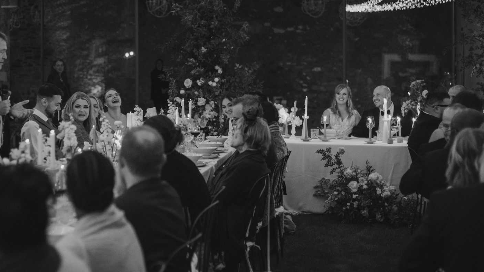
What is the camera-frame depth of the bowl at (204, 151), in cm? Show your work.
Opposite edges: (190, 148), (216, 149)
Actual span parallel to the image plane ~ 24.6 cm
Apparent span = sqrt((216 - 190)**2 + (149 - 148)**2) = 26 px
Focal length ~ 680 px
Depth = focal length * actual span / apparent span = 680 * 24.6 / 26 = 643.4 cm
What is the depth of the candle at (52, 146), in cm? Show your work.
Opposite edges: (51, 129), (52, 167)
Actual span parallel to the image plane ~ 20.7 cm
Apparent span = sqrt((52 - 51)**2 + (167 - 129)**2) = 38 px
Depth = focal length * actual span / apparent span = 680 * 20.7 / 38 = 370.4 cm
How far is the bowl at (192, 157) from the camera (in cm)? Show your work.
Opposite edges: (183, 152), (196, 163)
Actual span parallel to the image plane ~ 14.9 cm
Apparent span = sqrt((196 - 183)**2 + (163 - 152)**2) = 17 px
Depth = focal length * actual span / apparent span = 680 * 14.9 / 17 = 596.0 cm
